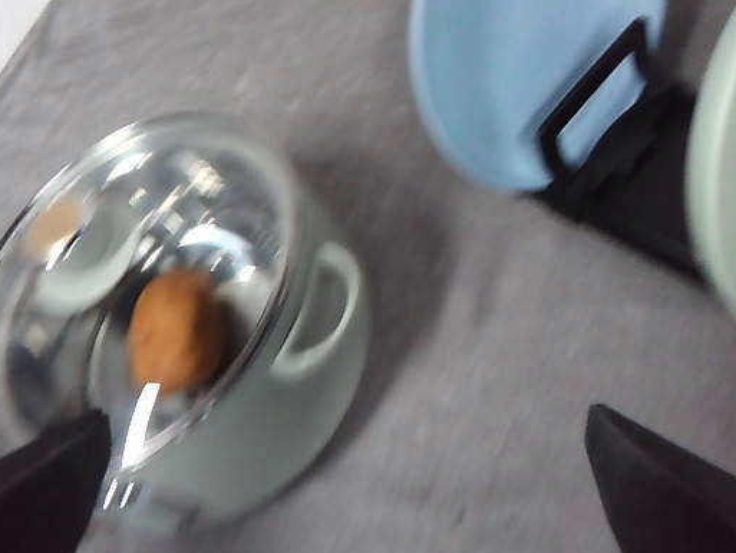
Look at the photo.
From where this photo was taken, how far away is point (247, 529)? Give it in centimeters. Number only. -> 42.9
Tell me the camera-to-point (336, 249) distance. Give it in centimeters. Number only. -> 36.5
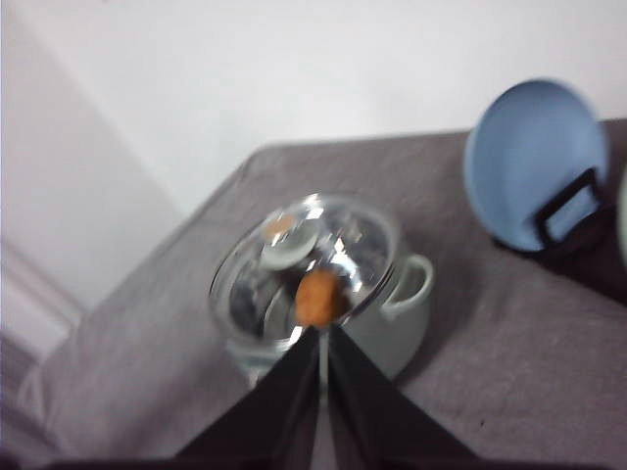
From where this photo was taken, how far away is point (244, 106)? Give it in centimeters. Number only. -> 112.4
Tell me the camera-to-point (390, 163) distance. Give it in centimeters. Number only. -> 84.9
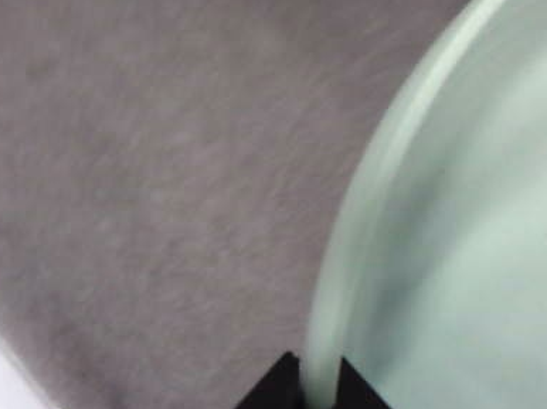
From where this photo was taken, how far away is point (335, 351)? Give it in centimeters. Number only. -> 10.1
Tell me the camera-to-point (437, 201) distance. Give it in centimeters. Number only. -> 13.8
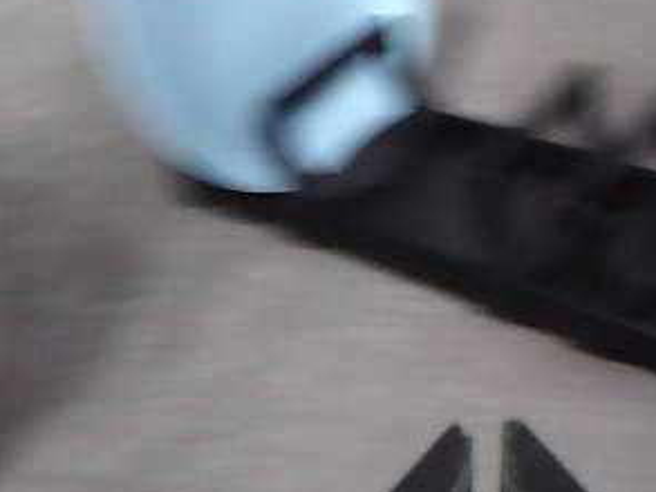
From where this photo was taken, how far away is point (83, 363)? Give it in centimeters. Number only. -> 48.0
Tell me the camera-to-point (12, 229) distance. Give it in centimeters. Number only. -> 57.2
